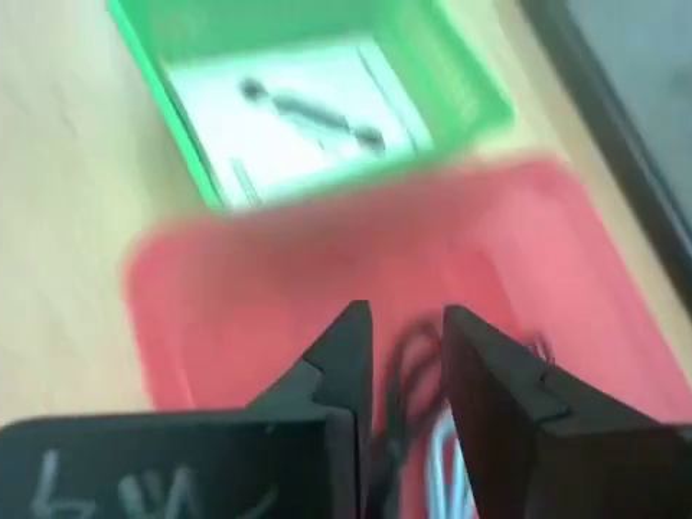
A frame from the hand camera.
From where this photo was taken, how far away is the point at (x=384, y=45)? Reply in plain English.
Its depth is about 26.8 centimeters.
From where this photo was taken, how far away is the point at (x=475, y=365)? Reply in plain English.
Its depth is about 8.1 centimeters.
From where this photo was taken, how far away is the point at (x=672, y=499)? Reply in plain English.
Its depth is about 3.8 centimeters.
